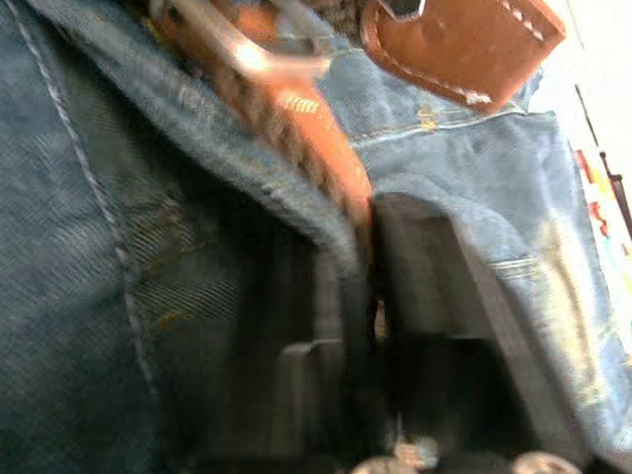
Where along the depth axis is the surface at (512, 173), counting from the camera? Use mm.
245 millimeters
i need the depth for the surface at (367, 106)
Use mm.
169 millimeters
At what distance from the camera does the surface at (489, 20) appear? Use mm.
82 millimeters
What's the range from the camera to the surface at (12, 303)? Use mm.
73 millimeters
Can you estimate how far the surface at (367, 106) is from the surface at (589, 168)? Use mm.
482 millimeters
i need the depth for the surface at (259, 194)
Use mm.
72 millimeters
